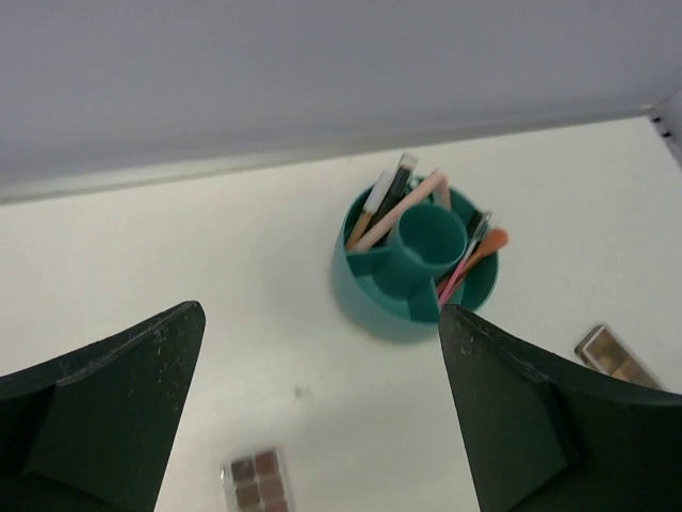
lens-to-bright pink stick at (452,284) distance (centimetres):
38.4
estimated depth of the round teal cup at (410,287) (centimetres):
39.0
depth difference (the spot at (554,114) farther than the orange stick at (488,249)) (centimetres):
20.6
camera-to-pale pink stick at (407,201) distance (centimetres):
37.3
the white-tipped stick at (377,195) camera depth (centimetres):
38.2
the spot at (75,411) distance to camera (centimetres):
7.8
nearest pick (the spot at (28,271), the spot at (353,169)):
spot at (28,271)
